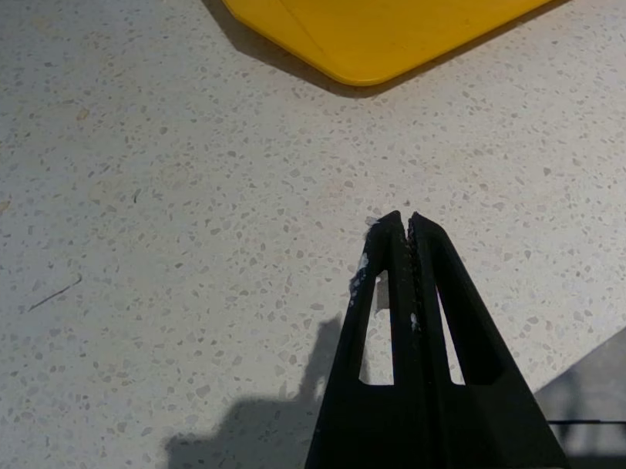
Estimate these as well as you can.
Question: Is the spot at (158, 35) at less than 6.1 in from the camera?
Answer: nope

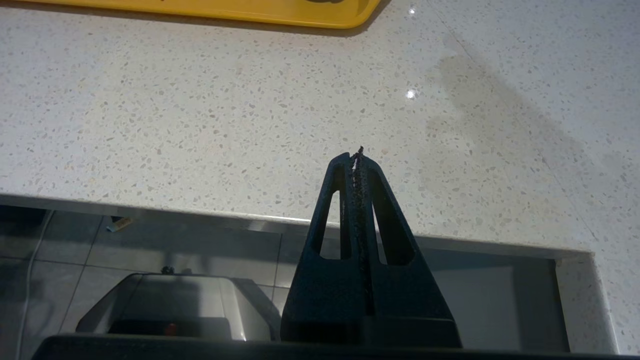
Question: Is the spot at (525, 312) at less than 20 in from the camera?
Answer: yep

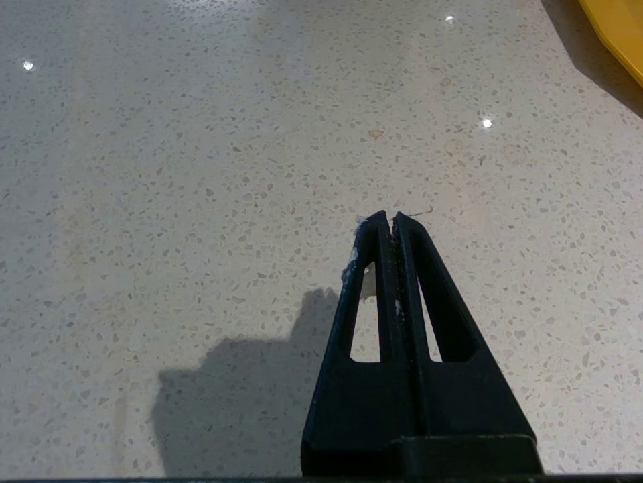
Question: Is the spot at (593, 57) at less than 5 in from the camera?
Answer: nope

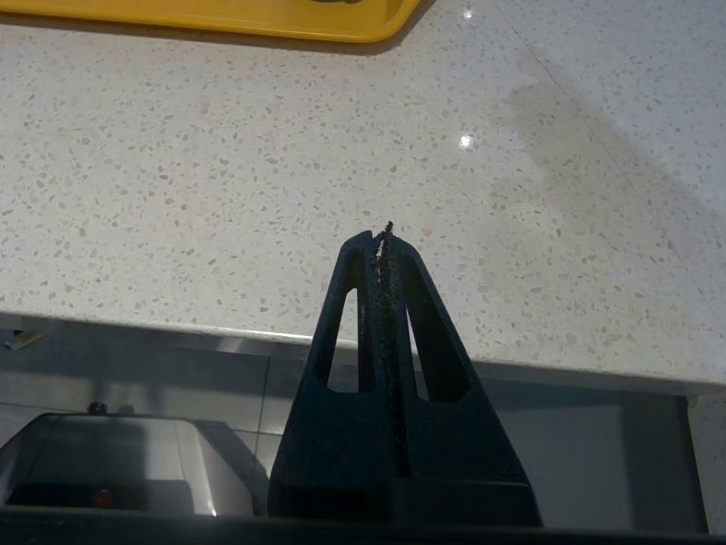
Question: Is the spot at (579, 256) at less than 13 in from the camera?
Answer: yep

